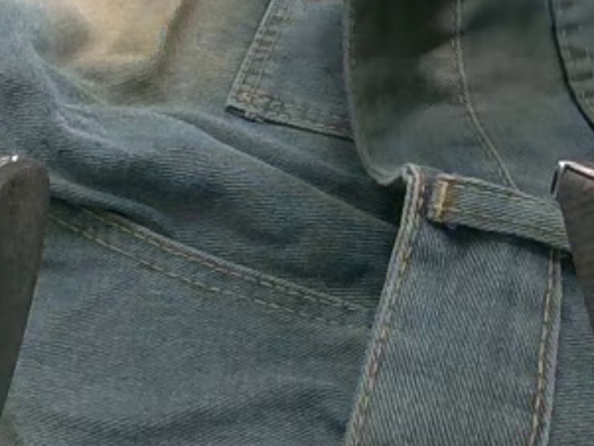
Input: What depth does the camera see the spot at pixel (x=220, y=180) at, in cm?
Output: 19.3
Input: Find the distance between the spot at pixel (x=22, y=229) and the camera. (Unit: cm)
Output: 8.9
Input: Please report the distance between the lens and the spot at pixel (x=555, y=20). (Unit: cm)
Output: 28.2
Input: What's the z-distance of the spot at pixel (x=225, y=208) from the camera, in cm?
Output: 19.6
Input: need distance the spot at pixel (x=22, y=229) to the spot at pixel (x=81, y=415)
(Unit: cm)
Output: 9.5
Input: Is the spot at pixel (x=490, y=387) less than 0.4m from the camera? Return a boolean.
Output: True
